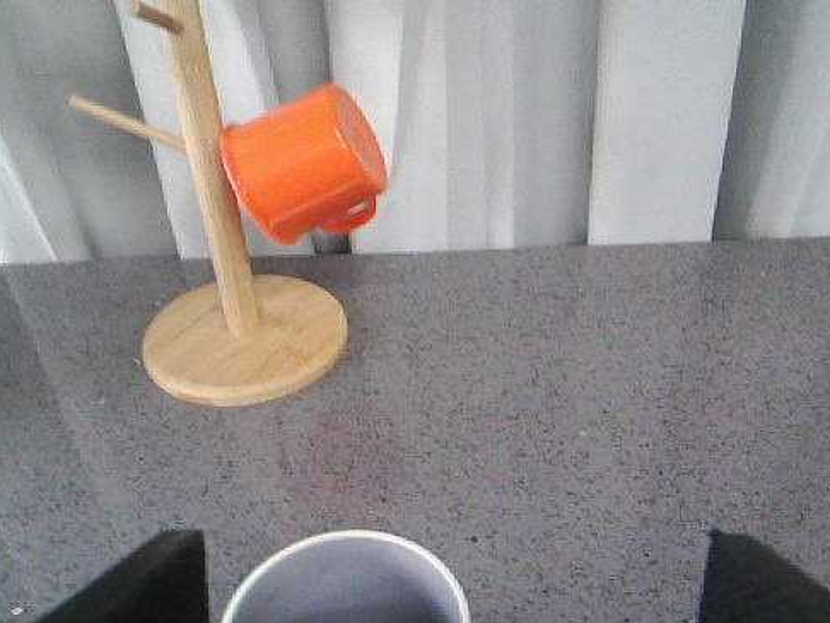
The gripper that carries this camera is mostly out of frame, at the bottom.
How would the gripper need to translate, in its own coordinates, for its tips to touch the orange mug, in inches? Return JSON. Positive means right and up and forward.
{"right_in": -3, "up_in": 1, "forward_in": 15}
